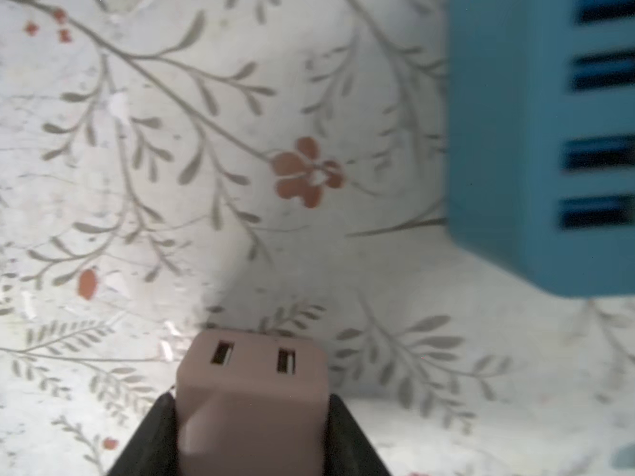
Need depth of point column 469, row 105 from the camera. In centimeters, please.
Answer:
7.9 cm.
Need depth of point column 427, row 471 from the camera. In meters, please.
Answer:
0.117 m.
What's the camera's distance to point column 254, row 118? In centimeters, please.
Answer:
8.7 cm.
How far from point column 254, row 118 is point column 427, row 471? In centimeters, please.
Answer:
11.9 cm.
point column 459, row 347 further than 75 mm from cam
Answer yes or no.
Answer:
Yes.
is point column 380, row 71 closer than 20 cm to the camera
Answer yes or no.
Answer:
Yes.
